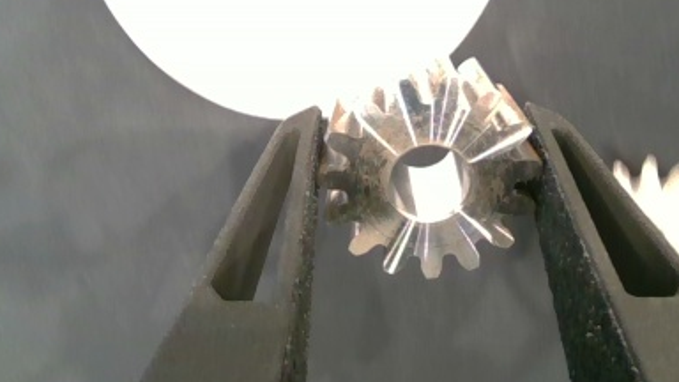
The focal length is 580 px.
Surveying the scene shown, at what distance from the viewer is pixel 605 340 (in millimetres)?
75

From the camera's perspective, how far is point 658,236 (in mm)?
83

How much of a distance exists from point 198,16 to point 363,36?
0.055 m

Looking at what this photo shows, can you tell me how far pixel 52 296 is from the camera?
23.3 centimetres

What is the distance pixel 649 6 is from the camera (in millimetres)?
181

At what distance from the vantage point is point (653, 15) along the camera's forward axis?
182 mm

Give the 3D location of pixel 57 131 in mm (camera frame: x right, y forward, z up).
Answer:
(-102, 210, 22)

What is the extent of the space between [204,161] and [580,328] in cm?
15.4

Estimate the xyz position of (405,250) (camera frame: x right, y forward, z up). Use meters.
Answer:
(0.013, 0.113, -0.011)

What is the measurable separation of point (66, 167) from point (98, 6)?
6.0cm

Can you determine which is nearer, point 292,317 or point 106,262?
point 292,317

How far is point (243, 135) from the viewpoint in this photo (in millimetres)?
205

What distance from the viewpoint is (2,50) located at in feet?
0.663

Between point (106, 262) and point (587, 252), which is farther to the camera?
point (106, 262)

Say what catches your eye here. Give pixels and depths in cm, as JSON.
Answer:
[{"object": "smaller gear", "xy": [402, 230], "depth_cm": 11.1}]

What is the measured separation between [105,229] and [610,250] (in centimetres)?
18.5

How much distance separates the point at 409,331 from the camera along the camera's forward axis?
8.95 inches
